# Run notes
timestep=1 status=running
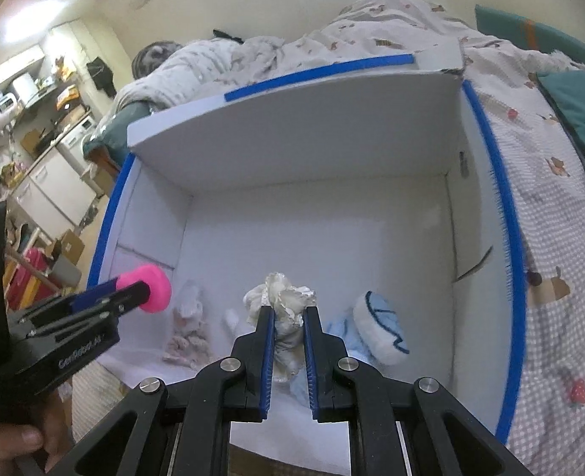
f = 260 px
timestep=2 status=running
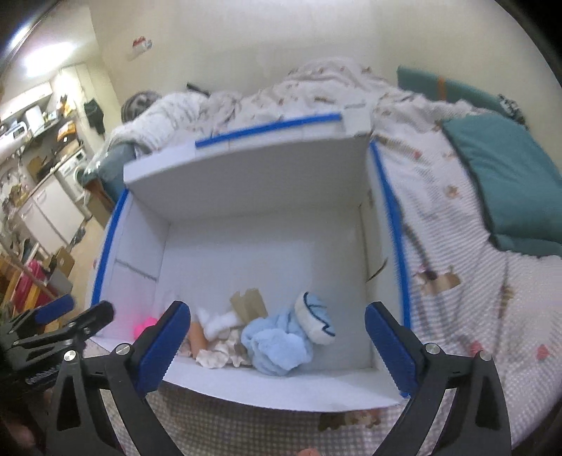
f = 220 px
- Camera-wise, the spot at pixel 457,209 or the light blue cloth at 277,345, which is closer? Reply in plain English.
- The light blue cloth at 277,345 is closest.
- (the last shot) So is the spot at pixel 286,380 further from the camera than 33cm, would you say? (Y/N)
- N
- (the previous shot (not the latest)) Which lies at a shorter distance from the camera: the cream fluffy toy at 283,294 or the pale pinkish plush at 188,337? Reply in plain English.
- It's the cream fluffy toy.
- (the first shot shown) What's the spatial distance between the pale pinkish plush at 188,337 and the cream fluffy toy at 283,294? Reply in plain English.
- Close to 17.5cm.
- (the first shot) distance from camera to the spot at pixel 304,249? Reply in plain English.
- Close to 25.2cm.
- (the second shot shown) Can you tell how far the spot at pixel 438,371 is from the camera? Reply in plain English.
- That's 4.8cm.
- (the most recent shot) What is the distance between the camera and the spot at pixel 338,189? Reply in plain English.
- Maybe 25.5cm.
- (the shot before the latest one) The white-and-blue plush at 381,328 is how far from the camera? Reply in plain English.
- It's roughly 16.3cm from the lens.
